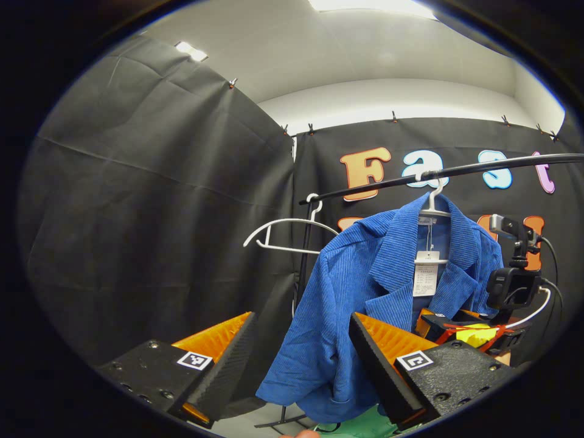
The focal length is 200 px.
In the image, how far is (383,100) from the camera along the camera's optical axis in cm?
149.2

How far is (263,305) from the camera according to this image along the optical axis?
0.824m

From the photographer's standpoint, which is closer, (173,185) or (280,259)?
(173,185)

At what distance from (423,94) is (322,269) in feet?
7.251

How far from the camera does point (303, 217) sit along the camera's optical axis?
1.054 metres

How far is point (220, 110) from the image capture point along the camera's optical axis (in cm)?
71.4

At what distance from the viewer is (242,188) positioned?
81.8 cm

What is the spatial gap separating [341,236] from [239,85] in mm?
2696

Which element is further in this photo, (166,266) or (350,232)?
(166,266)

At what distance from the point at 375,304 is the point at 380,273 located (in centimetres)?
5.3

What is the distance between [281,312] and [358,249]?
0.805m

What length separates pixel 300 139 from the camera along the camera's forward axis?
122.0 centimetres

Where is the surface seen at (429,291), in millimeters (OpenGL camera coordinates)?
(232, -141, -251)

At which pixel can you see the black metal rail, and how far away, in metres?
(465, 170), 0.224 metres

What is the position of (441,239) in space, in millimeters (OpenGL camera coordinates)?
(262, -40, -266)

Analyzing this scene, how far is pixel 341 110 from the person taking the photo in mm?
1730

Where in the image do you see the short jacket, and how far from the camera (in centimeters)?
(380, 286), 26.4 centimeters

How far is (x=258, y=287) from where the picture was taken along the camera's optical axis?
822 mm

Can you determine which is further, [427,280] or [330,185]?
[330,185]
